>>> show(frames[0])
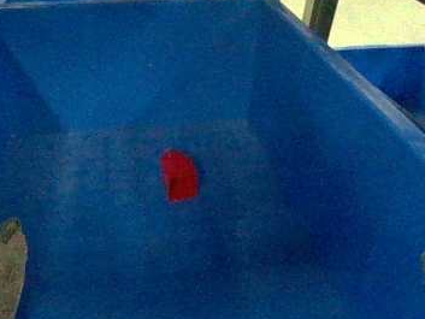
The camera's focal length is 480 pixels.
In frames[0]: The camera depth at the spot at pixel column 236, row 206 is 51.8cm.
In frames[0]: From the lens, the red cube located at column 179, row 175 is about 50.7cm away.
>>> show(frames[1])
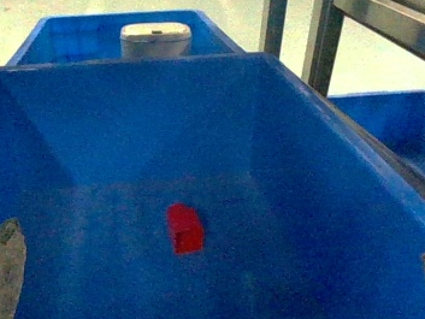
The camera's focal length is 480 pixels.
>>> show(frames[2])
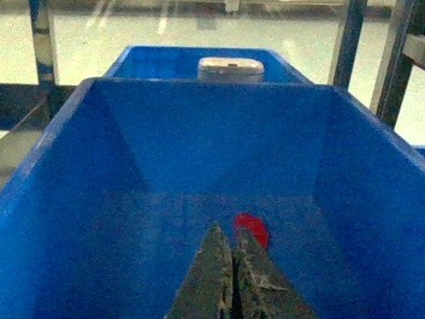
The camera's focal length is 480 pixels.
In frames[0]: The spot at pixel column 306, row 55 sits 46.1cm from the camera.
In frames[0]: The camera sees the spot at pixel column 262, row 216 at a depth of 50.6cm.
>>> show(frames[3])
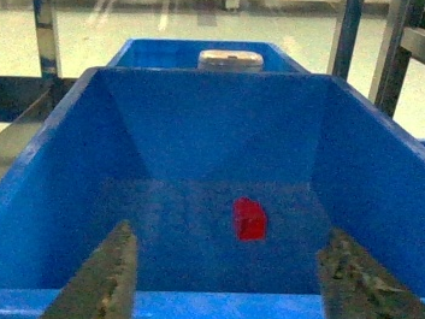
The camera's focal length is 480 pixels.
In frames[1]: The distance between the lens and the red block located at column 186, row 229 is 52.5cm.
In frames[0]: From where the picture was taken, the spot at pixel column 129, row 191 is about 53.2cm away.
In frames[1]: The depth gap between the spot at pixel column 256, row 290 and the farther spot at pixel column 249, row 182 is 17.4cm.
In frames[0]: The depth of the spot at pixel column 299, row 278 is 43.9cm.
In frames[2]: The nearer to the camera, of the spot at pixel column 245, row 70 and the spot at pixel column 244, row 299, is the spot at pixel column 244, row 299.
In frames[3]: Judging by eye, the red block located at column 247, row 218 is 59.2cm from the camera.
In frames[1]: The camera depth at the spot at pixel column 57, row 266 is 51.7cm.
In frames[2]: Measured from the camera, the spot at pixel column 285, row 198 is 72.9cm away.
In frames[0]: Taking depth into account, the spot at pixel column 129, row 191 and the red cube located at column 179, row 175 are 6.6cm apart.
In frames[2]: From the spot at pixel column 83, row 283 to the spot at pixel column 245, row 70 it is 56.6cm.
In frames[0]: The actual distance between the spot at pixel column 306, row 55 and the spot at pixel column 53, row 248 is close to 30.5cm.
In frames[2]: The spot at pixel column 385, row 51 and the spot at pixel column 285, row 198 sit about 51.4cm from each other.
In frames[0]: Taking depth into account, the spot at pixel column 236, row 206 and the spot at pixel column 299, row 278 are 11.0cm apart.
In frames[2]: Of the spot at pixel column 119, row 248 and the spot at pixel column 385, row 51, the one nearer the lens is the spot at pixel column 119, row 248.
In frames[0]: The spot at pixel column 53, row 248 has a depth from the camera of 46.0cm.
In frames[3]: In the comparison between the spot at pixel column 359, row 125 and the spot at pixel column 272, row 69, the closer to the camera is the spot at pixel column 359, row 125.
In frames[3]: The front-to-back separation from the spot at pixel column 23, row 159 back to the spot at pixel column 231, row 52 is 63.7cm.
